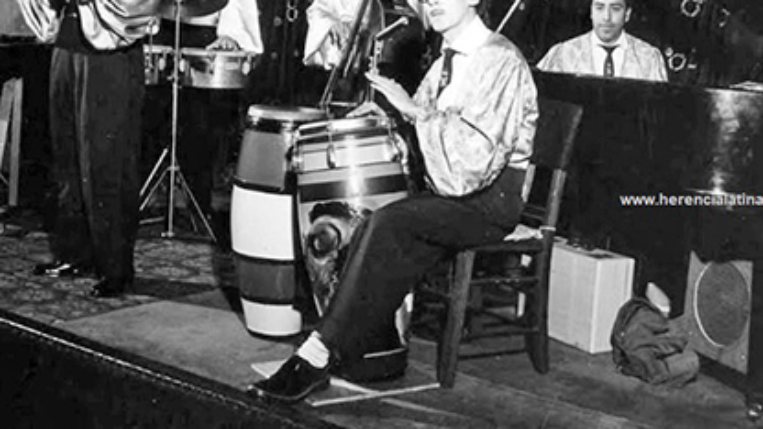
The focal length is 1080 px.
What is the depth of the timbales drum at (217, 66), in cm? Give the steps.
Edge pixels: (179, 65), (252, 68)
True size: about 35.3 cm
Apparent size = sqrt((252 - 179)^2 + (68 - 65)^2) = 73 px
Depth = focal length * true size / apparent size = 1080 * 35.3 / 73 = 522.2 cm
